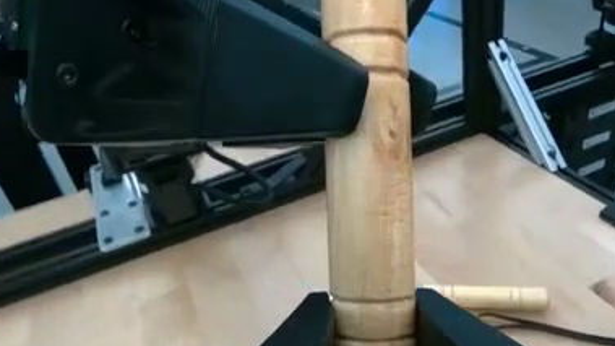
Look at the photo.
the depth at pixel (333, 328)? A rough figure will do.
Estimated at 4 in.

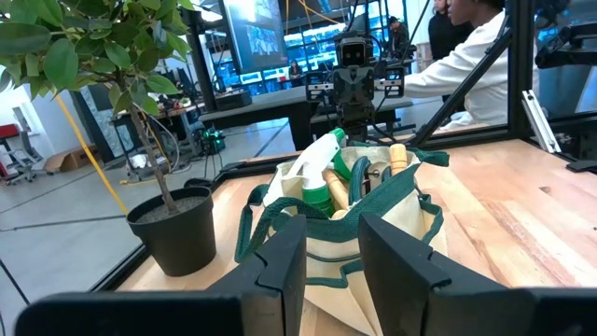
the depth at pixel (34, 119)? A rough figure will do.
Estimated at 199 in.

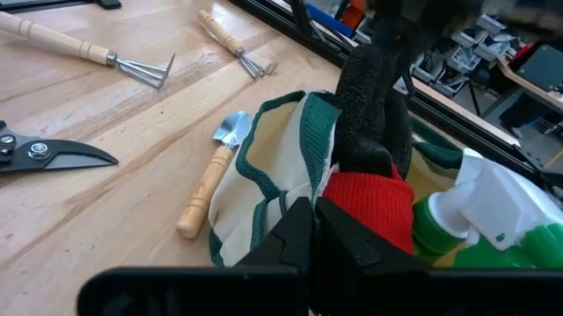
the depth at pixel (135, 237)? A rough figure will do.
Estimated at 8 in.

